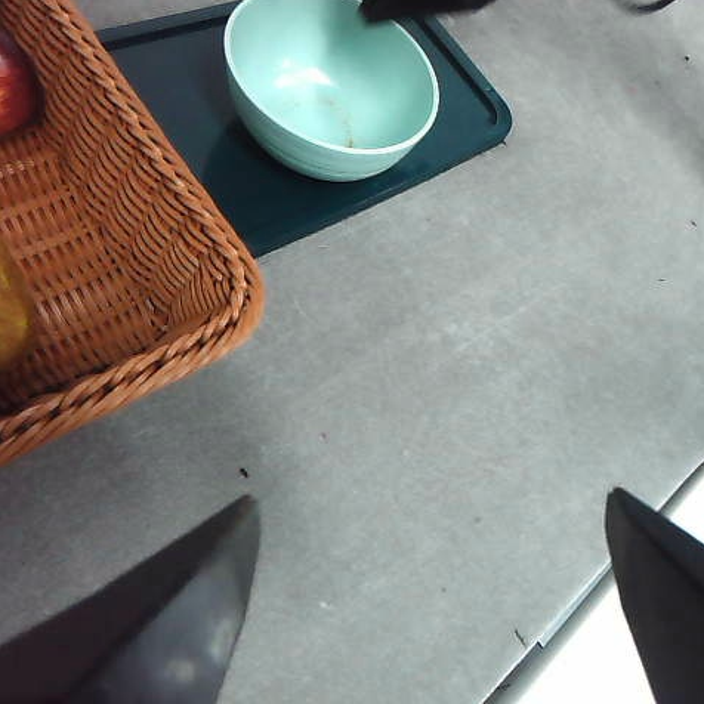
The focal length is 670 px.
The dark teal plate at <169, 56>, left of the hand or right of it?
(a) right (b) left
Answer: (b) left
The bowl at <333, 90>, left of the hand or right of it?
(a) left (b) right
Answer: (a) left
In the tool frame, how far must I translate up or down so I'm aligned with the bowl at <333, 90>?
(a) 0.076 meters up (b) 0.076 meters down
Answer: (a) 0.076 meters up
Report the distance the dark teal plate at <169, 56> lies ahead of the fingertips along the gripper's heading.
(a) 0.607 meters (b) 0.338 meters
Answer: (b) 0.338 meters
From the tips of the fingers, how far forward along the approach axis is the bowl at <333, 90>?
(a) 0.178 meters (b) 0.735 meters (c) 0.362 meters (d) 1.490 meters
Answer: (c) 0.362 meters
